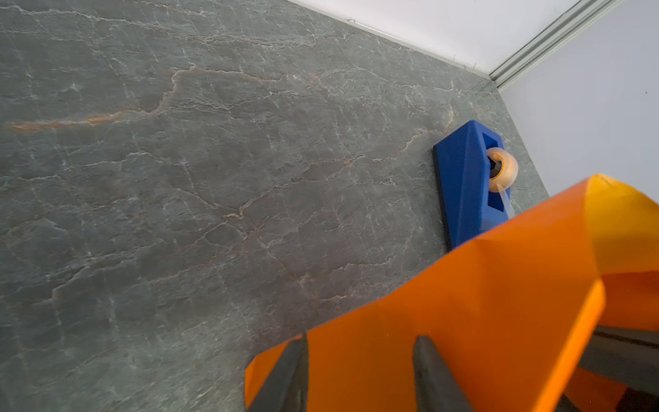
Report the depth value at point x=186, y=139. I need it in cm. Roughly 24.0 centimetres.
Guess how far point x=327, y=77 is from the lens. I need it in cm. 34.9 centimetres from the camera.
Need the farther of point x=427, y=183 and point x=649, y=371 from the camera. That would be point x=427, y=183.
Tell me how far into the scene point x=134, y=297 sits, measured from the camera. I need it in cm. Roughly 19.2 centimetres from the viewpoint.
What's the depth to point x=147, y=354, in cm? 18.6 centimetres.
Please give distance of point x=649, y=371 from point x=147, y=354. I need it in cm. roughly 22.6 centimetres
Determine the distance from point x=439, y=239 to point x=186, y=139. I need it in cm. approx 27.0 centimetres
